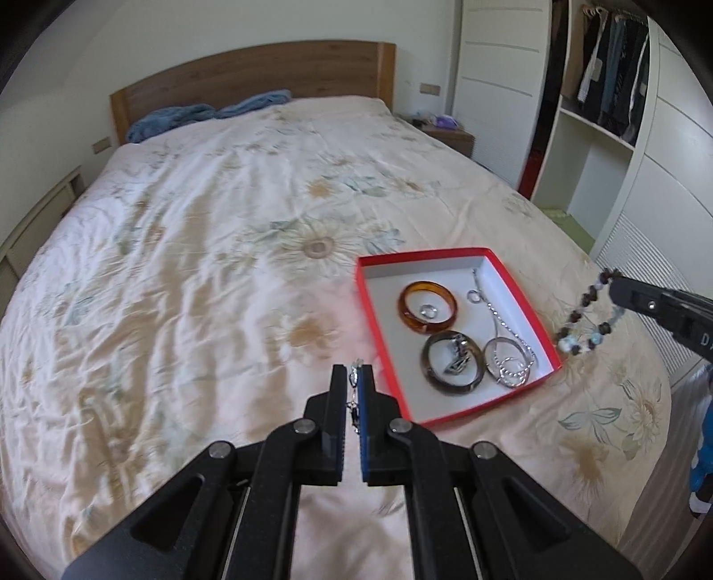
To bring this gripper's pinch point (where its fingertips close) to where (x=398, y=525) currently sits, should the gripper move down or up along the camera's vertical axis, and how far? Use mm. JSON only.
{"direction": "down", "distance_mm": 158}

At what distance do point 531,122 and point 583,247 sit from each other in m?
0.79

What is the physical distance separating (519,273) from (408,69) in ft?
6.08

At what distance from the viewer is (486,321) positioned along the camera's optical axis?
32.5 centimetres

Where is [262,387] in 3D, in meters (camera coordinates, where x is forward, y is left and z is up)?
(0.260, 0.093, -0.089)

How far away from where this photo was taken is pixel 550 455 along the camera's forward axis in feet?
0.64

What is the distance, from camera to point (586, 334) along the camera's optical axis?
29.5 cm

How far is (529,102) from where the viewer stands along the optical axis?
96.2 centimetres

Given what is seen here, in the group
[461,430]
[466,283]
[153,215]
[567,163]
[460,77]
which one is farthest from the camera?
[460,77]

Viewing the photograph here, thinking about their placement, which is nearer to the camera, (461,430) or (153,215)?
(461,430)

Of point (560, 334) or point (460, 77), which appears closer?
point (560, 334)

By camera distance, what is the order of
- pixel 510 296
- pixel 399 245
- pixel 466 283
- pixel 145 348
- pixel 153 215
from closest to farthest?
pixel 145 348 → pixel 510 296 → pixel 466 283 → pixel 399 245 → pixel 153 215

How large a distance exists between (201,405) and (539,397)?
376 millimetres

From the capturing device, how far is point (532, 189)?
1305 millimetres

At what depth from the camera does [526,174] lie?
124.5cm

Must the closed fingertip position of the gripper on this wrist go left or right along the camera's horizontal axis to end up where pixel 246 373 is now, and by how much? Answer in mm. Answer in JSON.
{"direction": "left", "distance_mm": 115}

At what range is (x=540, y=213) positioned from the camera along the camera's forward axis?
1.683 ft

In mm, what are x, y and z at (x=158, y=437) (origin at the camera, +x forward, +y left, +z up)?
(209, 207, -146)

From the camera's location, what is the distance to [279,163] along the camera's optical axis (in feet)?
2.16

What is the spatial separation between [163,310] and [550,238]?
0.68m

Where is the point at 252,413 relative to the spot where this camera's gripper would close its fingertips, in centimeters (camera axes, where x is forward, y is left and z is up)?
(10.7, 9.7, -7.5)

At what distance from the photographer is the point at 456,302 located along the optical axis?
32.9 cm

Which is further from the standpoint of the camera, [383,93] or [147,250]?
[383,93]

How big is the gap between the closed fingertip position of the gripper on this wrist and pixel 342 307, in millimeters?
205

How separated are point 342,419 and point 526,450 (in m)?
0.25

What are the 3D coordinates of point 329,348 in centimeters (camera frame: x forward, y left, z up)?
(29.7, 2.5, -5.3)

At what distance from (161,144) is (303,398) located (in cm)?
138.9
